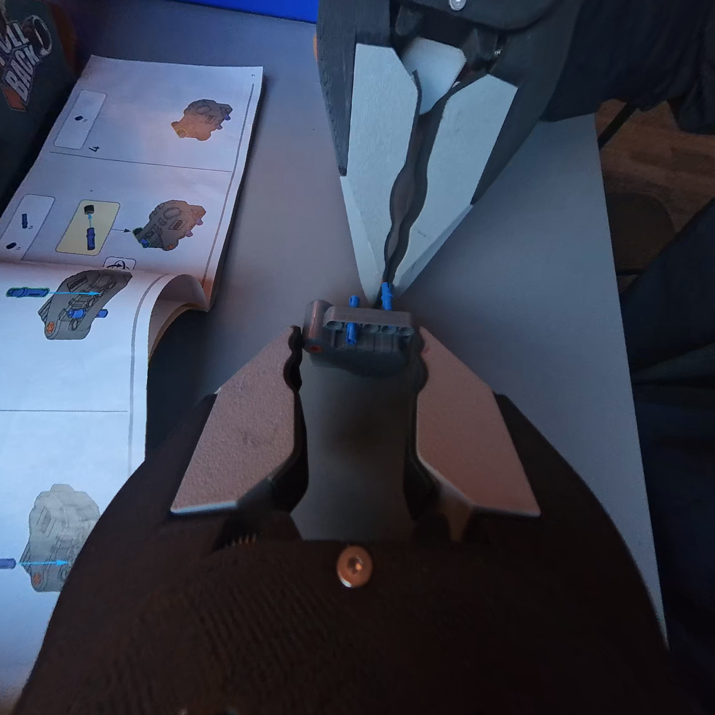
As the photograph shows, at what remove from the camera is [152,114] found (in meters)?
0.21

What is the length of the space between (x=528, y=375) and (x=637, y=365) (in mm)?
116

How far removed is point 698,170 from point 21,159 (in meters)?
2.19

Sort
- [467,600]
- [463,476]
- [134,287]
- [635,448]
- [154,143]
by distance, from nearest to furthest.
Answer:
1. [467,600]
2. [463,476]
3. [134,287]
4. [635,448]
5. [154,143]

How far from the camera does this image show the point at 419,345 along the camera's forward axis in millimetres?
119

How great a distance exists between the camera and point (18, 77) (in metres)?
0.18

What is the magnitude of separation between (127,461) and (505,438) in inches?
5.22

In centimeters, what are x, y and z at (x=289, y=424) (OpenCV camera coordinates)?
(-1.9, 1.8, 8.2)

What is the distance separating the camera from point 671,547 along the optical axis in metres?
0.17

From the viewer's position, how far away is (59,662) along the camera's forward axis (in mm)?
43

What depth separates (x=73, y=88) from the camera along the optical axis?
0.685 feet

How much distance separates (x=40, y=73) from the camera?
188mm

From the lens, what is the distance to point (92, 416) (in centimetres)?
11.4

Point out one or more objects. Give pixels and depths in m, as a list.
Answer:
- open instruction booklet [116, 216]: 0.181 m
- grey table [522, 309]: 0.186 m
- grey lego motor block [361, 336]: 0.137 m
- dark box [23, 73]: 0.179 m

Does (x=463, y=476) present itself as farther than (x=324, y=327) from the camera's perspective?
No

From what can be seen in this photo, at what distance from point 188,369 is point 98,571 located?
0.12 meters

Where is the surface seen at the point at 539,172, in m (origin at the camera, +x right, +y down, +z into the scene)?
(0.134, -0.136, 0.222)

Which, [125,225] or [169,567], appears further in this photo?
[125,225]
